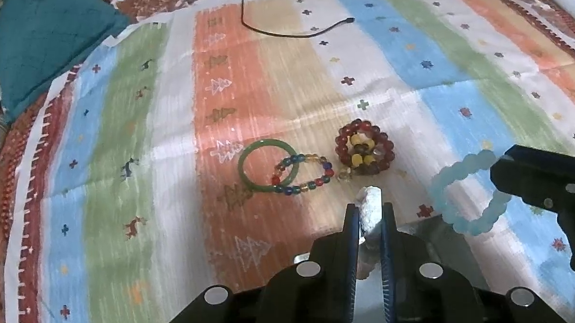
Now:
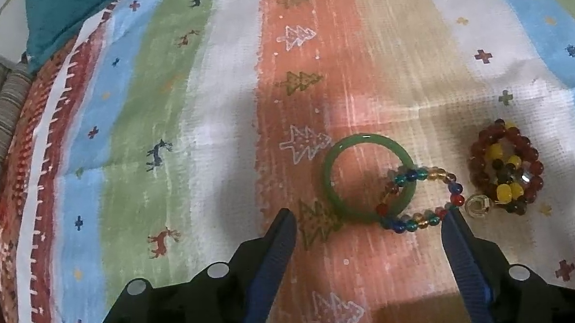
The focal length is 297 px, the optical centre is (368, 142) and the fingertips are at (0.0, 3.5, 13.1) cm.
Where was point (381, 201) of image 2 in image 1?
[275, 177]
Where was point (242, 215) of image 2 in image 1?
[188, 198]
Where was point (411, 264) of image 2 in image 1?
[299, 215]
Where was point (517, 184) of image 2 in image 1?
[370, 156]
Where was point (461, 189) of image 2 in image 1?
[331, 165]
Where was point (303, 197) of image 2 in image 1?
[227, 182]
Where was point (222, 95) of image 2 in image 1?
[170, 127]
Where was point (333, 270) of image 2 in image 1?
[248, 223]
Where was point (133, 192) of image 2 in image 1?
[109, 199]
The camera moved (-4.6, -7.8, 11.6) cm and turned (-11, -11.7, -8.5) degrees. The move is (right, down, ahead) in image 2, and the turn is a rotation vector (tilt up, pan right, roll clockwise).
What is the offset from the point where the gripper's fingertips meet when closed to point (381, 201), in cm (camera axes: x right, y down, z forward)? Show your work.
In image 1: (275, 177)
Lens distortion: small
Corrected for the turn = (275, 177) rotated by (11, 11.7, 8.5) degrees = (339, 110)
Shift in y = 110 − 201 = -91 px
Pixels from centre = 110 − 142 = -32 px
Depth = (focal length × move down − pixels from centre × move ahead) / shift = (297 × (-7.8) − (-32) × 11.6) / (-91) = (-2316.6 − (-371.2)) / (-91) = -1945.4 / (-91) = 21.4 cm
Right of the camera = (x − centre x) × depth / focal length = (381 − 368) × 21.4 / 297 = 0.9 cm
Down from the camera = (y − centre y) × depth / focal length = (201 − 142) × 21.4 / 297 = 4.3 cm
From the fingertips = (right, down, depth) − fingertips = (0.9, 4.3, 21.4) − (0.0, 3.5, 13.1) = (0.9, 0.8, 8.3) cm
Between the fingers? no
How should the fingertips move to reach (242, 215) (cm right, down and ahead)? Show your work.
In image 1: (188, 198)
Lens distortion: significant, but it mostly cancels in the depth
Corrected for the turn = (188, 198) rotated by (11, 11.7, 8.5) degrees = (262, 118)
Shift in y = 118 − 215 = -97 px
Pixels from centre = 118 − 142 = -24 px
Depth = (focal length × move down − pixels from centre × move ahead) / shift = (297 × (-7.8) − (-24) × 11.6) / (-97) = (-2316.6 − (-278.4)) / (-97) = -2038.2 / (-97) = 21.0 cm
Right of the camera ≈ -9.7 cm
Down from the camera ≈ 5.7 cm
From the fingertips = (right, down, depth) − fingertips = (-9.7, 5.7, 21.0) − (0.0, 3.5, 13.1) = (-9.7, 2.2, 7.9) cm
Between the fingers? no
